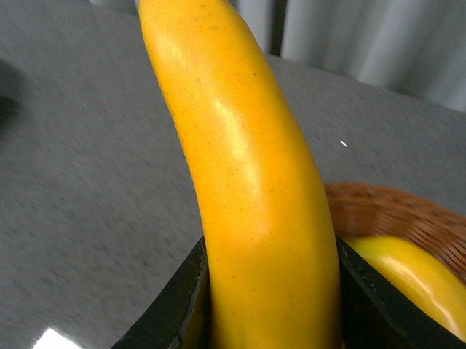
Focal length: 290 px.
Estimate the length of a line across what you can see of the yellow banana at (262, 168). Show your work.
Physical span ≈ 3.5 cm
Endpoints: (193, 184), (312, 157)
Span in the image = √((312 − 193)² + (184 − 157)²) = 122 px
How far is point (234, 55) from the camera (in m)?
0.083
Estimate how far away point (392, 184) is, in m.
0.301
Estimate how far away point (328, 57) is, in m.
0.415
